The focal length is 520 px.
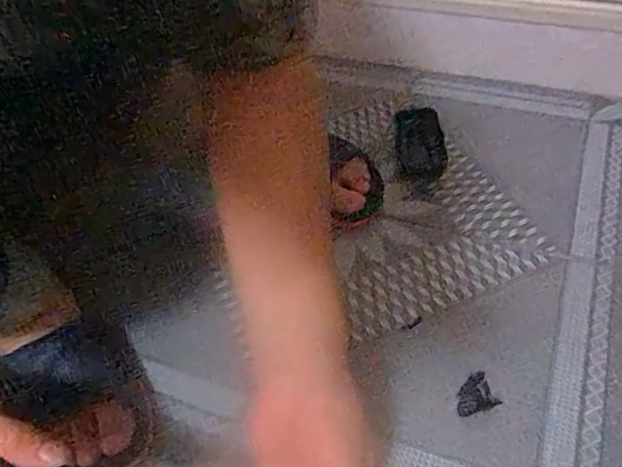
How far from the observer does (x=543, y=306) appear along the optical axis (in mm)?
450

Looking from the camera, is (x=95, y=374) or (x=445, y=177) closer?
(x=95, y=374)

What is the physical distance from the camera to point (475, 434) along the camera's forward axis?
381 mm

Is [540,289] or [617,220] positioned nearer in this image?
[540,289]

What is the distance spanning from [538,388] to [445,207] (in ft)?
0.72

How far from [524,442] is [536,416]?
25 millimetres

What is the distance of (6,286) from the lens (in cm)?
37.0

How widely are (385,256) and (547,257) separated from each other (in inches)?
6.16

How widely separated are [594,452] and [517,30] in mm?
547

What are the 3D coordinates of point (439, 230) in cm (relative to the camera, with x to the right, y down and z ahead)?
(13.5, -0.2, 53.2)

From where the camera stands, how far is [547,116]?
64.1cm

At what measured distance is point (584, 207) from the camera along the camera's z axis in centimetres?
52.2

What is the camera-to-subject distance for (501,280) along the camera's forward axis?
47.5cm

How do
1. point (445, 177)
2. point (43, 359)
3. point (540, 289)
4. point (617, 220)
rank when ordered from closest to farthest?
point (43, 359) → point (540, 289) → point (617, 220) → point (445, 177)

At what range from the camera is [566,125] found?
2.035 ft

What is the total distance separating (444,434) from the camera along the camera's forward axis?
383mm

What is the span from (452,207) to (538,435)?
0.26 meters

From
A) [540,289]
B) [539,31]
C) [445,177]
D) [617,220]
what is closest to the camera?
[540,289]

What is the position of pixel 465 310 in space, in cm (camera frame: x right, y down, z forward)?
(14.1, 7.0, 45.7)

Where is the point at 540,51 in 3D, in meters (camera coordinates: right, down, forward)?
(0.304, -0.238, 0.683)

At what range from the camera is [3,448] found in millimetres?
290

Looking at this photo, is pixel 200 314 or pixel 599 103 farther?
pixel 599 103

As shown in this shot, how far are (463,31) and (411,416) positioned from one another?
545 millimetres
